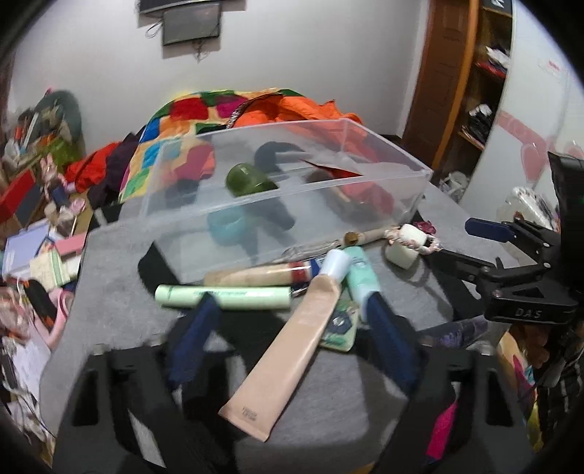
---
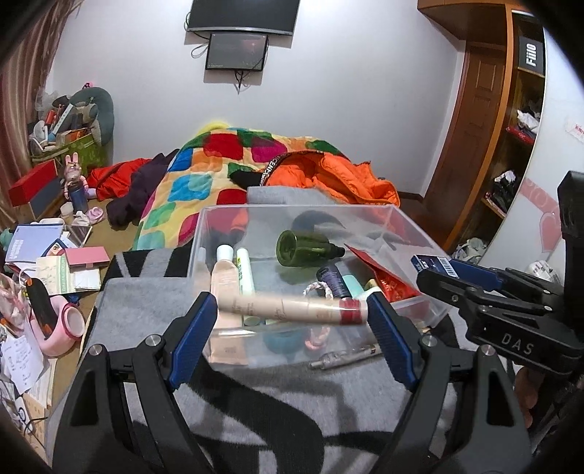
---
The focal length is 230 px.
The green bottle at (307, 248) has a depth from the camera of 253 millimeters.
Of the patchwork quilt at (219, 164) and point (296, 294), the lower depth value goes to point (296, 294).
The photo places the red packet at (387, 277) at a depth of 227 millimeters.
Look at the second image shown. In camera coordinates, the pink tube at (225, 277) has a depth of 235 millimeters.
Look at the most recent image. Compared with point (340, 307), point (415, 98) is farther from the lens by 1471 millimeters.
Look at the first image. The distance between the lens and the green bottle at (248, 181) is 221 millimeters.
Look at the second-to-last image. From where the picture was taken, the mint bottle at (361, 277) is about 171 millimeters away.
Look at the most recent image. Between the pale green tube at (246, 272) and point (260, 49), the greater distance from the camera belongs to point (260, 49).
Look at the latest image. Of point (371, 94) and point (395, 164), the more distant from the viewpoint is point (395, 164).
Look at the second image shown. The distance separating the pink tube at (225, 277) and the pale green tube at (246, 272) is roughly 25 millimeters.
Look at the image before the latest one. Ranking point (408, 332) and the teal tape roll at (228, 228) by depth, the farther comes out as the teal tape roll at (228, 228).
